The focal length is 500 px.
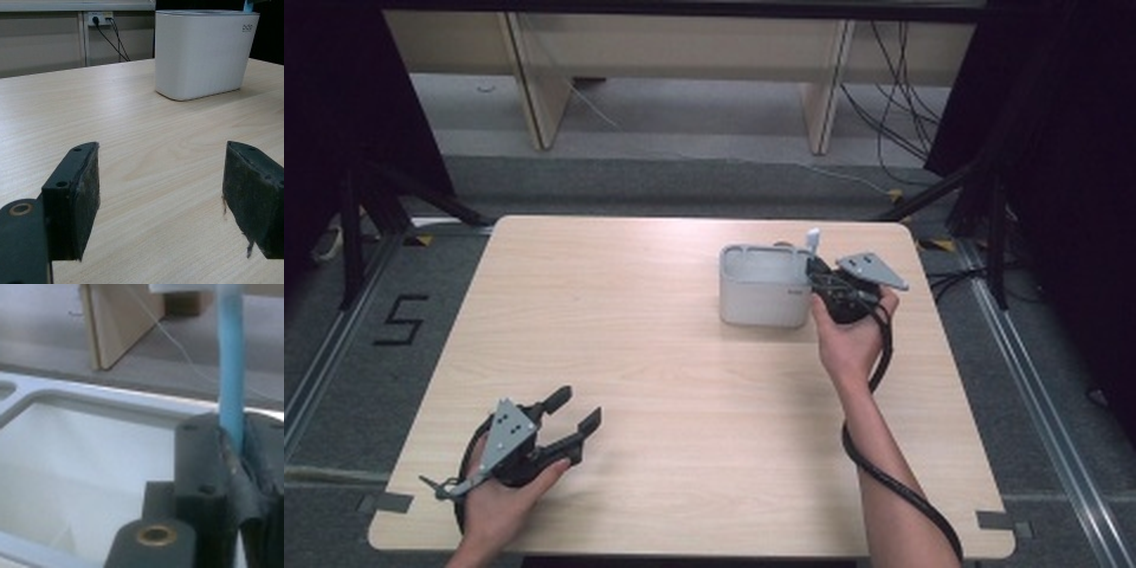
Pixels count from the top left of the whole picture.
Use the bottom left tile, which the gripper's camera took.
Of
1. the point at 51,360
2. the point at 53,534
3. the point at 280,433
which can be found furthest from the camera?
the point at 51,360

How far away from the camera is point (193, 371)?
1.745 m

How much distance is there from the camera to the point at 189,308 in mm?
2130

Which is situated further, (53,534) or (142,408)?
(53,534)

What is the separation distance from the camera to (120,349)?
72.77 inches

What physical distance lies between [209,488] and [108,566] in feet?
0.075

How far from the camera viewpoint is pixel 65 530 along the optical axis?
0.741ft

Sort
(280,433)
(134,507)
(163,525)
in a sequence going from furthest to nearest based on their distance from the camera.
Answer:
(134,507)
(280,433)
(163,525)

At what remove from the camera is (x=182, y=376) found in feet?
5.650

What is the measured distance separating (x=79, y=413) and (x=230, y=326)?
106 mm

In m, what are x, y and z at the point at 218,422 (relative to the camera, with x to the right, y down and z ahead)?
(0.017, -0.001, 0.111)

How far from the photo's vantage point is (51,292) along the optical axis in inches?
102.99

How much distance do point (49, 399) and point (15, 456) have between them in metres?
0.026

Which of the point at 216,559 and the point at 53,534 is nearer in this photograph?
the point at 216,559

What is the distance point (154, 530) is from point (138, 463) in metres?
0.119

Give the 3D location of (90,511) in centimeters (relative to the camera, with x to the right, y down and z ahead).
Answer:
(-2.1, 3.7, 21.6)

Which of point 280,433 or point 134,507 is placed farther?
point 134,507

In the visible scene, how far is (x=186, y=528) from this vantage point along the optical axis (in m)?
0.072

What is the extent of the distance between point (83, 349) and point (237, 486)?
195.5 centimetres

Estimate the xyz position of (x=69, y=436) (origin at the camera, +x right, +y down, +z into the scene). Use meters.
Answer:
(-0.028, 0.004, 0.200)

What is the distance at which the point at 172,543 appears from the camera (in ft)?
0.226

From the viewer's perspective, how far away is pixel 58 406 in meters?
0.194
